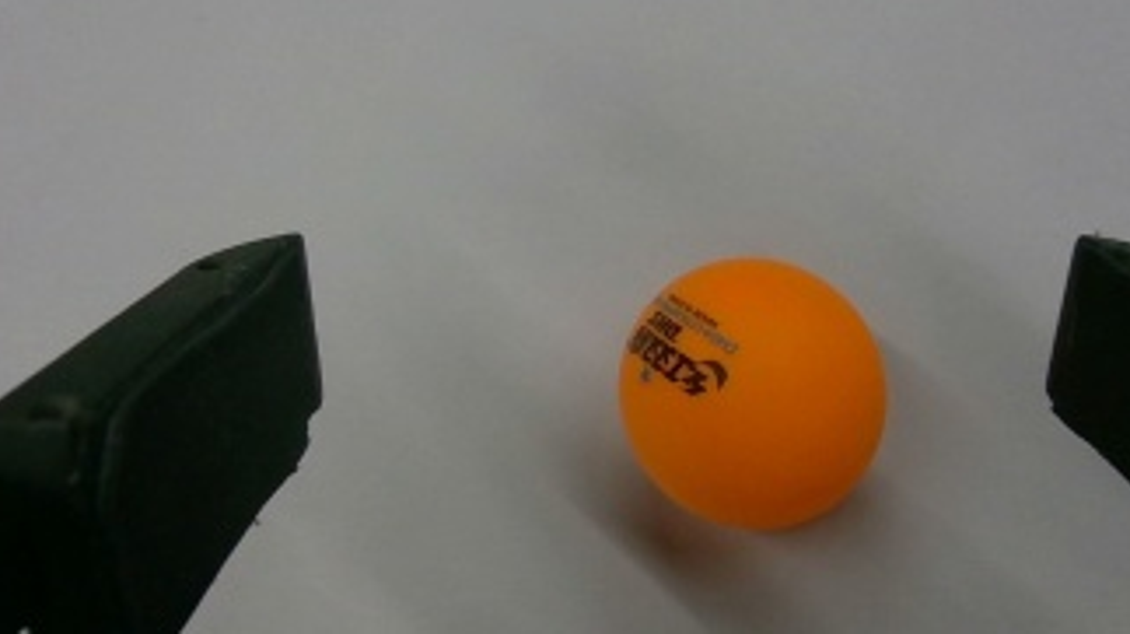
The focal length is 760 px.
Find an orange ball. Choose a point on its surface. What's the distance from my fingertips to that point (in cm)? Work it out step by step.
Where the fingertips would meet: pixel (677, 271), depth ~ 11.2 cm
Orange ball: pixel (753, 390), depth ~ 9.8 cm
Ahead = object depth - fingertip depth = 9.8 - 11.2 = -1.4 cm
Right of the fingertips ~ 0.9 cm
Down from the fingertips ~ 1.4 cm
Straight-line distance = sqrt(ahead**2 + right**2 + down**2) = sqrt((-1.4)**2 + 0.9**2 + 1.4**2) = 2.2 cm
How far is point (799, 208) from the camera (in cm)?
15.3
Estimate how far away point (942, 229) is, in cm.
14.9
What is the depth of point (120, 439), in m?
0.06
